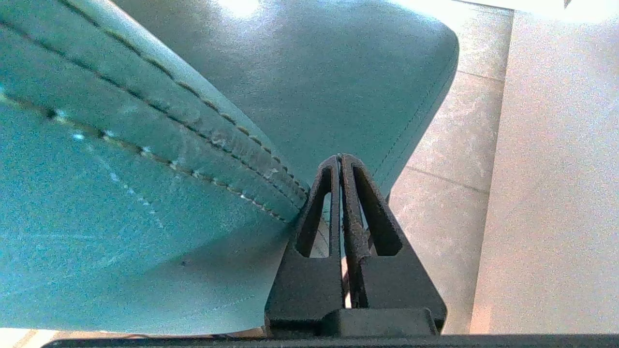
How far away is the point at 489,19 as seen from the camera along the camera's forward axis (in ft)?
4.671

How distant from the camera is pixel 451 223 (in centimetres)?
86.5

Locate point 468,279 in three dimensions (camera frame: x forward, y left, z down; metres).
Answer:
(0.779, -0.395, 0.263)

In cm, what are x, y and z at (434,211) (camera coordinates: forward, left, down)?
(88.9, -35.1, 10.4)

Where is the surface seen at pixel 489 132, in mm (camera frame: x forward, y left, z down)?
(1072, -614, -148)

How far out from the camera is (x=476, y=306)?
71.0 cm

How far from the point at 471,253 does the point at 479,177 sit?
0.266m

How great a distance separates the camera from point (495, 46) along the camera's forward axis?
1317 mm

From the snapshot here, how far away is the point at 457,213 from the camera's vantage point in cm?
88.1

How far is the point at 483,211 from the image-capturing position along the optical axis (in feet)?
2.897

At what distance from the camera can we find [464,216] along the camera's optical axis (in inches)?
34.46

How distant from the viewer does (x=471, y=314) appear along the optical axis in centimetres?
72.1

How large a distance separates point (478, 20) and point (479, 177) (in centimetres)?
90.7

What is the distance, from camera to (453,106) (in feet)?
3.754
